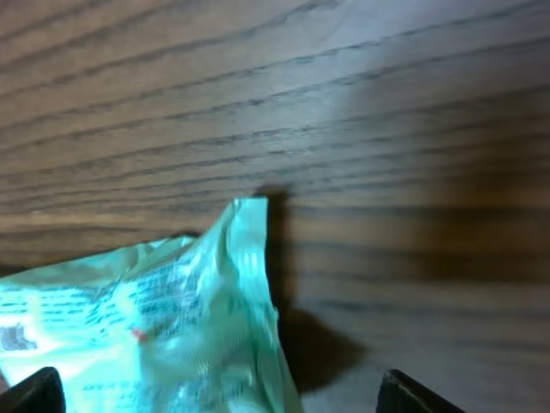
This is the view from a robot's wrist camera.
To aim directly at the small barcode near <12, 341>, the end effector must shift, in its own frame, down.
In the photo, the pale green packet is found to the left of the gripper.
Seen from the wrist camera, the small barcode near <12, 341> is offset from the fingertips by 7.2 centimetres to the left.
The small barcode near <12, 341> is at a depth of 14.8 centimetres.
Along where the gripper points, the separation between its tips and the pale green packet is 3.3 centimetres.
